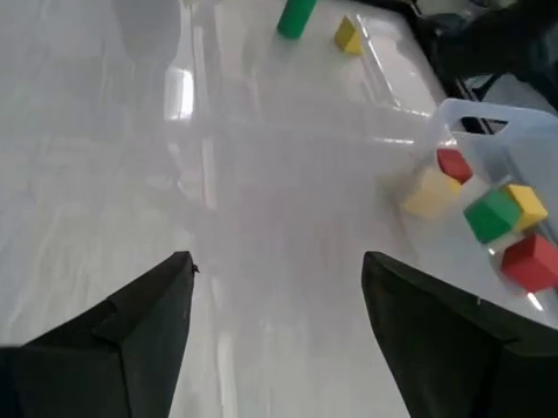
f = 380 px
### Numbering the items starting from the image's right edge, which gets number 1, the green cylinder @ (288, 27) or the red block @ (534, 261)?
the red block

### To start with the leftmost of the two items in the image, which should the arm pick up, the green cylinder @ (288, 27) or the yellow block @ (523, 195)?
the green cylinder

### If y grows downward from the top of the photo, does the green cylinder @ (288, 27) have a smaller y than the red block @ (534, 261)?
yes

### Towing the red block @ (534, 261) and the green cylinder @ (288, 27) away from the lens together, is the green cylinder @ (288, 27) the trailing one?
no

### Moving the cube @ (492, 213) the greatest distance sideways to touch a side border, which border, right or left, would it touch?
left

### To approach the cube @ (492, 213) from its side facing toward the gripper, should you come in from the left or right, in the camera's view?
left

